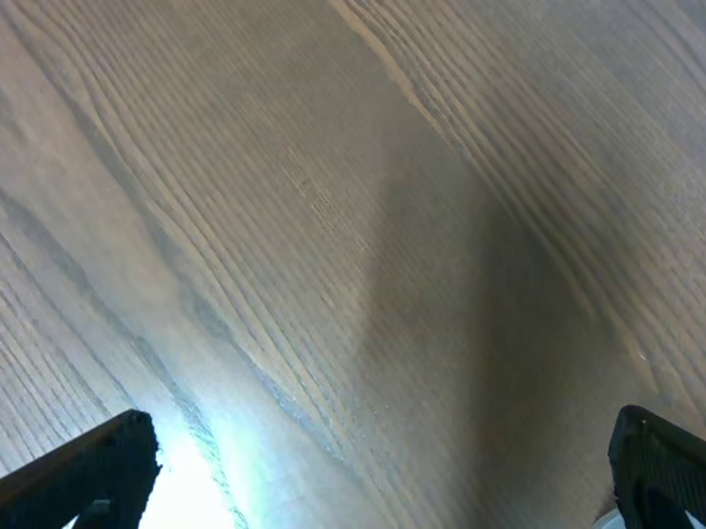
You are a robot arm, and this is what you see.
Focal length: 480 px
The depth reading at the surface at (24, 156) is 31cm.
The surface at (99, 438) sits 8cm from the camera.
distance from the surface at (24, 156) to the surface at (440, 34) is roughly 29cm
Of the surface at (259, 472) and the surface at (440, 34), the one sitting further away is the surface at (440, 34).
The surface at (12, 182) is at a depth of 30cm.
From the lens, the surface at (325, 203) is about 32cm away.
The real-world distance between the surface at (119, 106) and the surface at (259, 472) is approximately 25cm.
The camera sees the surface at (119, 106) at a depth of 32cm.
